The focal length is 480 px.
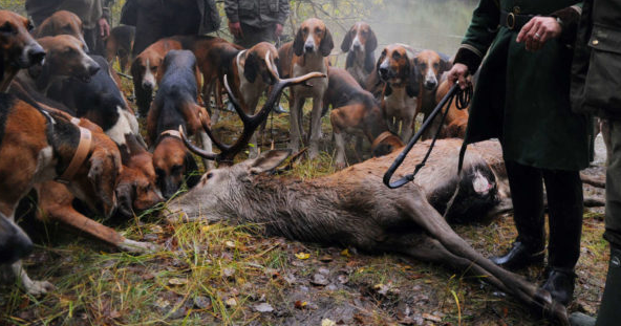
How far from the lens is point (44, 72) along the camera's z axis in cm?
545

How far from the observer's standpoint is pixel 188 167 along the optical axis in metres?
5.00

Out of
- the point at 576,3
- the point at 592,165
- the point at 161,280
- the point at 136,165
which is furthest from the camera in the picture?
the point at 592,165

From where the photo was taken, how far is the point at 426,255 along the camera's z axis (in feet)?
11.9

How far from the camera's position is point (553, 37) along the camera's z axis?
248 cm

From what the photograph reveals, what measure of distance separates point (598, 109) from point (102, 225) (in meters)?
3.43

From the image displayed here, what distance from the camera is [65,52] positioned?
5471 mm

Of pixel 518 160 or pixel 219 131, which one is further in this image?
pixel 219 131

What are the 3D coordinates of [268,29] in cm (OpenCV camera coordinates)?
(-75, -235, 841)

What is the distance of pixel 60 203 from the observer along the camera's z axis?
3.75 m

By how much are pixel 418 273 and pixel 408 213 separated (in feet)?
1.48

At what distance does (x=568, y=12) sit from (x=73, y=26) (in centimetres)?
635

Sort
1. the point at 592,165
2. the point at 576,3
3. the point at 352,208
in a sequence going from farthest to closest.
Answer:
the point at 592,165 → the point at 352,208 → the point at 576,3

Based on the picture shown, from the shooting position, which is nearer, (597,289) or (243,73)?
(597,289)

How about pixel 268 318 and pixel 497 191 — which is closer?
pixel 268 318

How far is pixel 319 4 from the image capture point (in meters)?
12.2

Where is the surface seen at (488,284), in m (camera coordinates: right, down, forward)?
(1.23, 0.85, 3.32)

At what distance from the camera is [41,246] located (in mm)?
3657

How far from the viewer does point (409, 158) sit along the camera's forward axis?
4.53m

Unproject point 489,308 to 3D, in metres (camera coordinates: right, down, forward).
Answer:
(1.17, 0.96, 3.13)

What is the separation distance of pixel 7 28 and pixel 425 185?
388 centimetres

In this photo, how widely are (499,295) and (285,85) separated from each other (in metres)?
2.83

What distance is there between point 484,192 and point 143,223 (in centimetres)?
315
